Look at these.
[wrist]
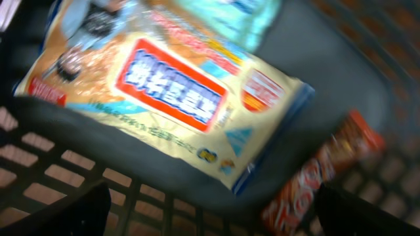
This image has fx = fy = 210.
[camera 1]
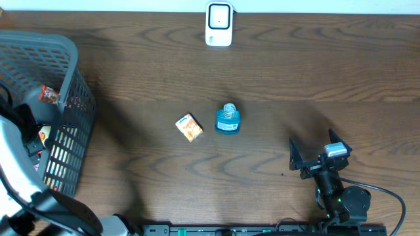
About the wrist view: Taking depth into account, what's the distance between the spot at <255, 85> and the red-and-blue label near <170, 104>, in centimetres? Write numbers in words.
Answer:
Eight centimetres.
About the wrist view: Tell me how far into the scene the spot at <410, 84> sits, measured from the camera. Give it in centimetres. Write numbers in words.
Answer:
Twenty-one centimetres.
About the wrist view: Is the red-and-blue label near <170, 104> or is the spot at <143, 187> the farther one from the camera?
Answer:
The spot at <143, 187>.
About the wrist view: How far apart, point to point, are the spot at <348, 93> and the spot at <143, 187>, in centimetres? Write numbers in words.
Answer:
Twenty-five centimetres.
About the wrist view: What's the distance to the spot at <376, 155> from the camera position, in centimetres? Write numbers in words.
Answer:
Twenty-four centimetres.
